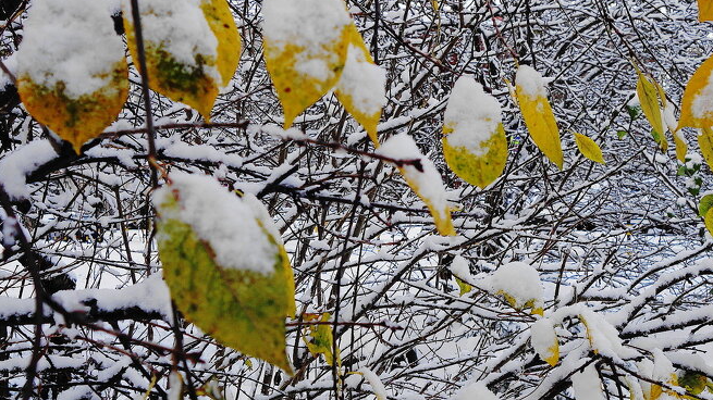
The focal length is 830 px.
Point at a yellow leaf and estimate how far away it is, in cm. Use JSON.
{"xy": [225, 265], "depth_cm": 27.2}
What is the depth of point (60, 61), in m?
0.298
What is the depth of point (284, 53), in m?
0.311
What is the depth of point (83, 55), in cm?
30.0
